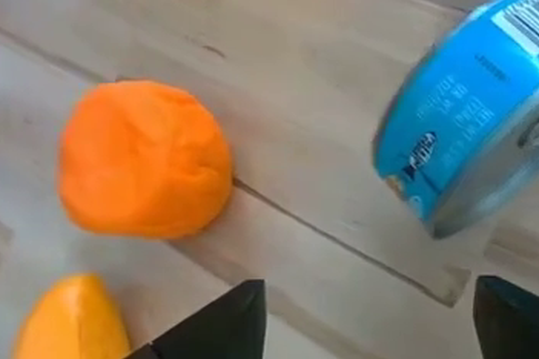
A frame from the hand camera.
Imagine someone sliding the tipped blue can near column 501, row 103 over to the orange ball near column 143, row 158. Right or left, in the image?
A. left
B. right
A. left
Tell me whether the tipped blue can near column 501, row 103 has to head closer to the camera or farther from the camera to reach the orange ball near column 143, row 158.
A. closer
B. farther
B. farther
